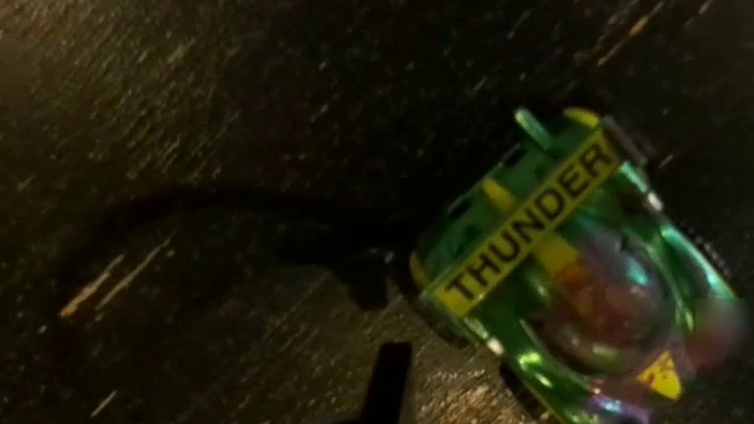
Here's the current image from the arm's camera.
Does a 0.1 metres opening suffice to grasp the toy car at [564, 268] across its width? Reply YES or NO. YES
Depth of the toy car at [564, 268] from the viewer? 5.5 inches
